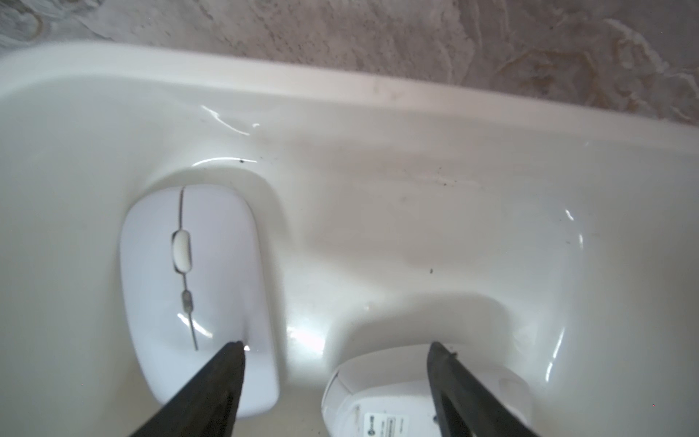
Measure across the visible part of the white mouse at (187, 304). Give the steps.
True size ≈ 5.6 cm
Edges: (126, 314), (265, 293)
Size in pixels = √((265 − 126)² + (314 − 293)²) = 141 px
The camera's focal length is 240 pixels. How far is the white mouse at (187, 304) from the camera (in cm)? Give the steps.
Depth = focal length × true size ÷ size in pixels = 240 × 5.6 ÷ 141 = 9.5 cm
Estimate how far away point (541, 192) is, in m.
0.124
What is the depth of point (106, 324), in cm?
9.9
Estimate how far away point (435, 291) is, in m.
0.129
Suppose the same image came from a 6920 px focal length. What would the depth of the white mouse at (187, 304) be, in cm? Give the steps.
Depth = focal length × true size ÷ size in pixels = 6920 × 5.6 ÷ 141 = 274.8 cm
